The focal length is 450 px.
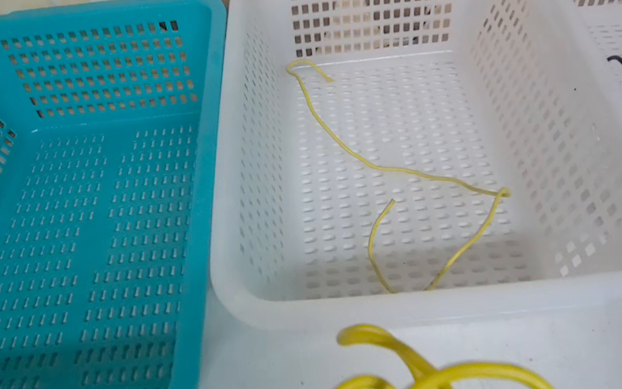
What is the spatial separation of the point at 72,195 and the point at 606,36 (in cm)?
55.8

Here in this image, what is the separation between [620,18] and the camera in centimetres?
49.2

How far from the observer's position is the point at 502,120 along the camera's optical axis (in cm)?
40.3

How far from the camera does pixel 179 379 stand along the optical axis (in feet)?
0.700

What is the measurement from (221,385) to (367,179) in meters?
0.197

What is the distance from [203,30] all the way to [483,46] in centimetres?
26.6

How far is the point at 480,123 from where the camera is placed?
1.390ft

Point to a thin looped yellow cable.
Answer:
(490, 372)

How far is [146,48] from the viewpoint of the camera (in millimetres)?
425

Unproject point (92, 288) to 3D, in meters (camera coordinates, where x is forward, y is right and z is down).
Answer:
(0.358, -0.174, 0.071)

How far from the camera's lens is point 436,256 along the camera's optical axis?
13.83 inches

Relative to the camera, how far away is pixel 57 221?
39.9cm

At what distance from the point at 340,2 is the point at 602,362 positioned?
1.190ft

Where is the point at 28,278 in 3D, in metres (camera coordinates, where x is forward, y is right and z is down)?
(0.368, -0.232, 0.065)

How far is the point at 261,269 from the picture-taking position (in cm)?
29.4

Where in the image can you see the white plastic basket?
(434,313)

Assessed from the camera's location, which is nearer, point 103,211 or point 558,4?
point 558,4

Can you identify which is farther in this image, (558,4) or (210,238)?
(558,4)

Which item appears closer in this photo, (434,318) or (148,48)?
(434,318)
